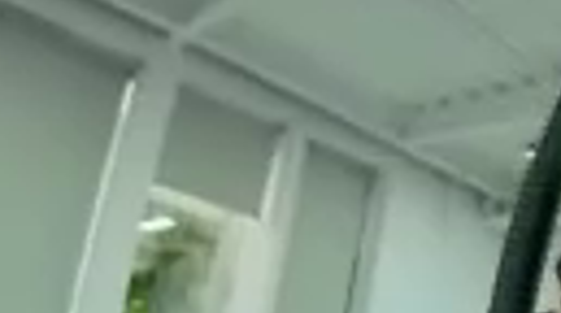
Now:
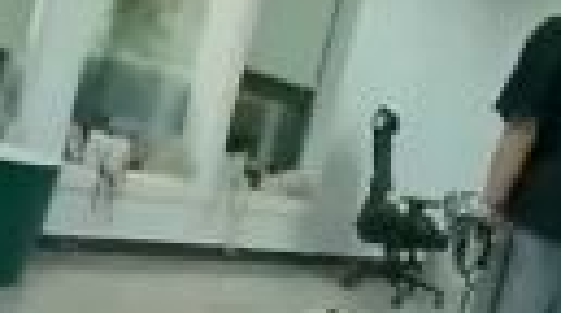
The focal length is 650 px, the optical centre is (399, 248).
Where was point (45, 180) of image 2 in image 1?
out of view
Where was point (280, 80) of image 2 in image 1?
out of view
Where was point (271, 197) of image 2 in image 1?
out of view
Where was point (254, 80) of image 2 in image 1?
out of view
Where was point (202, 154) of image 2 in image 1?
out of view
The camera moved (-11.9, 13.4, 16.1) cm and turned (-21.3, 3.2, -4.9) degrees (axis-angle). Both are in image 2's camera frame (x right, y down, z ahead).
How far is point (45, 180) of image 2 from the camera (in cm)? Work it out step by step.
Same point in image 1: out of view, so can't triangulate
Estimated depth ≈ 232.1 cm
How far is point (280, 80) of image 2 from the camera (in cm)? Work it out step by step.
Same point in image 1: out of view, so can't triangulate
Estimated depth ≈ 393.8 cm
